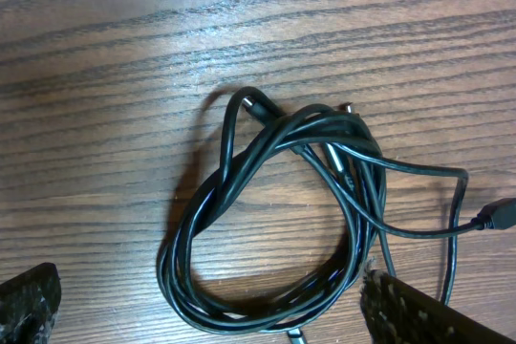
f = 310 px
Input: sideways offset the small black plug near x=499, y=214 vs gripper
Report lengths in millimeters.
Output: 177 millimetres to the right
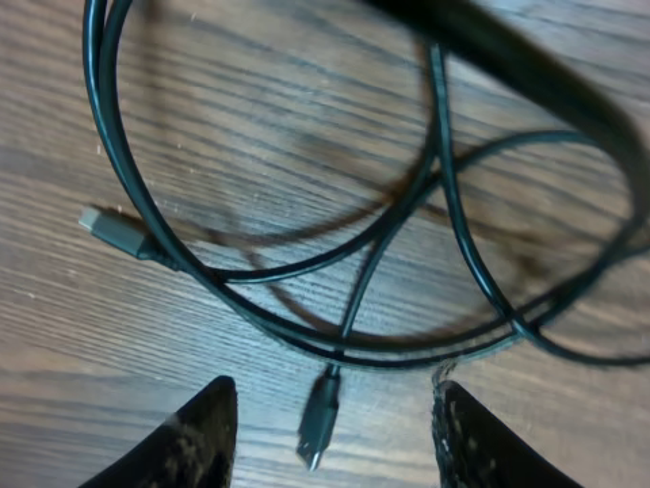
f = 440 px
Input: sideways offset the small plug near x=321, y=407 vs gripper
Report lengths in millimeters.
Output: 7 millimetres to the left
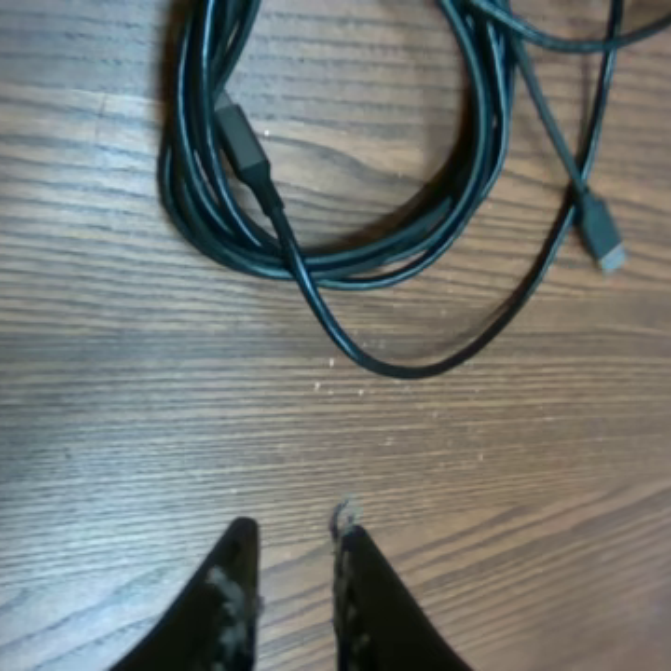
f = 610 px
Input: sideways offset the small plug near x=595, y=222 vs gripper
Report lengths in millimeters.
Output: 127 millimetres to the right
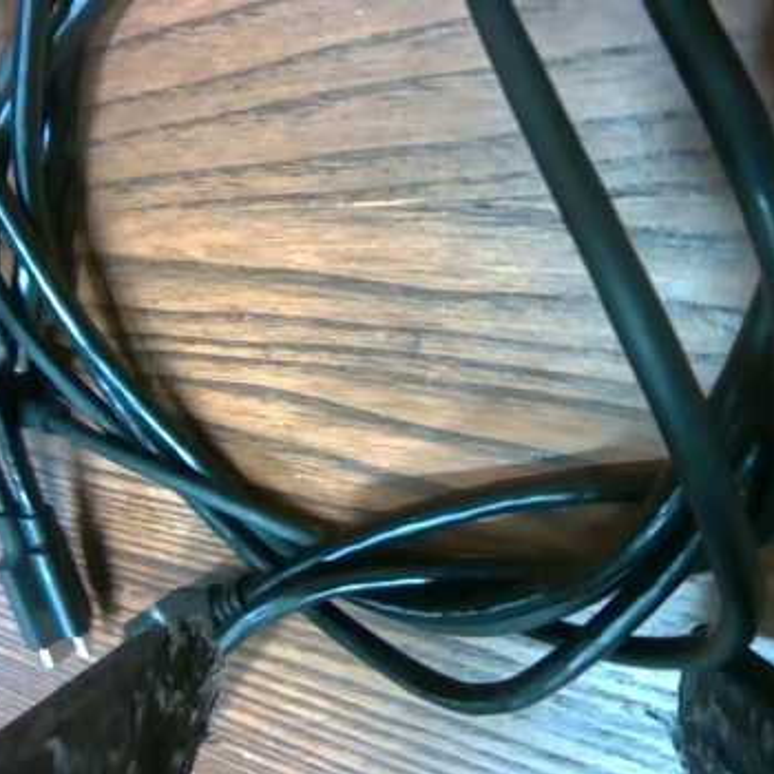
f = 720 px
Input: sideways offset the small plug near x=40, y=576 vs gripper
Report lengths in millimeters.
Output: 91 millimetres to the left
